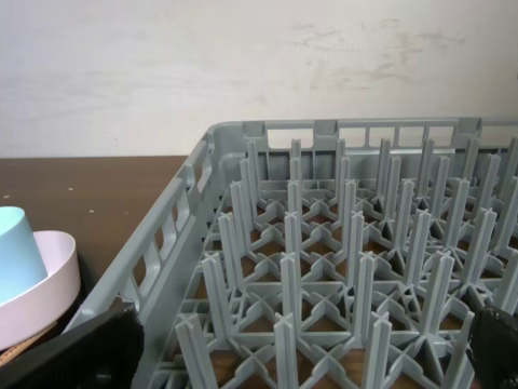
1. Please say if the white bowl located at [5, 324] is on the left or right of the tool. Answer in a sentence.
The white bowl located at [5, 324] lies to the gripper's left.
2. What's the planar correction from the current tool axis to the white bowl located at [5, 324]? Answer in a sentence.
The in-plane displacement from the gripper axis to the white bowl located at [5, 324] amounts to 0.223m left and 0.123m down.
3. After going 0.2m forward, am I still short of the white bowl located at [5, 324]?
nope
